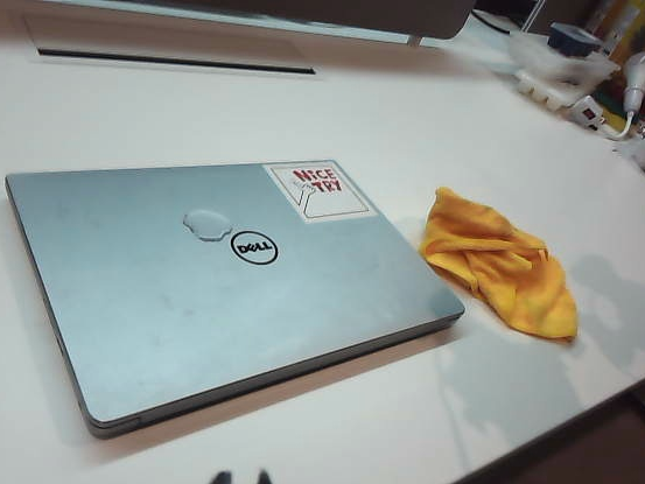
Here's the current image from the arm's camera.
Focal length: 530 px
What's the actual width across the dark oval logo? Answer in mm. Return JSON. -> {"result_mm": 40}
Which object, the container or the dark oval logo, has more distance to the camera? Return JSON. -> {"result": "container"}
